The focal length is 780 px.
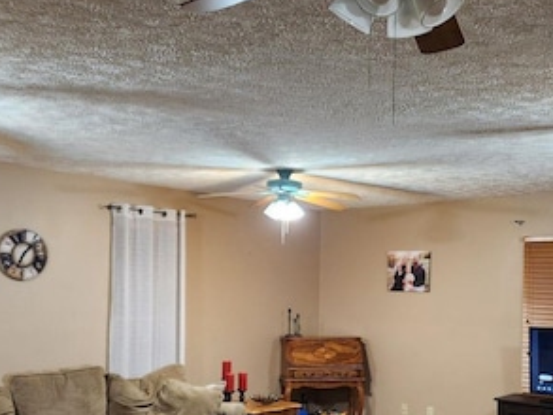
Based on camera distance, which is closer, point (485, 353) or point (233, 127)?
point (233, 127)

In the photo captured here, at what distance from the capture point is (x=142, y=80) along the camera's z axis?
12.3 ft

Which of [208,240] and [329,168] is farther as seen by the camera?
[208,240]

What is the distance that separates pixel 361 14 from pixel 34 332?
16.4 feet

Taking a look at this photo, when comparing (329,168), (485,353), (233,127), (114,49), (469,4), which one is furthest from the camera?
(485,353)

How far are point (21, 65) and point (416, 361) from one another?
204 inches

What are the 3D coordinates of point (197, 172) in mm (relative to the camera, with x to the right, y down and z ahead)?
(-610, -262, 6296)

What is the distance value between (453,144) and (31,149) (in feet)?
9.35

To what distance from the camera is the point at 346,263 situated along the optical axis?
832 centimetres

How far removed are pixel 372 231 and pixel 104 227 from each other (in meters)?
2.79

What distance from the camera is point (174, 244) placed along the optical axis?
23.6 feet

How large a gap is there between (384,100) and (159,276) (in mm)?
3661

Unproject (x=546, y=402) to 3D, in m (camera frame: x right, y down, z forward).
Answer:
(2.22, 1.60, 6.11)

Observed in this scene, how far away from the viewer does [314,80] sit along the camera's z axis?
144 inches

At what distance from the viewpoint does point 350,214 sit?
8344mm

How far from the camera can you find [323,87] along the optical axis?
377cm

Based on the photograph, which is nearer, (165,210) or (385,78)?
(385,78)

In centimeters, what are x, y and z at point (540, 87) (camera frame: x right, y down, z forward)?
(122, -55, 358)

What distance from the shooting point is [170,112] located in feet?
14.3

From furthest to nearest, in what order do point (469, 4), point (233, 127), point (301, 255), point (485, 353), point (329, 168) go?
point (301, 255) → point (485, 353) → point (329, 168) → point (233, 127) → point (469, 4)

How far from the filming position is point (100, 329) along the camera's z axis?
667cm

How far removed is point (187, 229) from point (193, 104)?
339 centimetres

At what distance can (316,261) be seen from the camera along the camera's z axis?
28.1ft
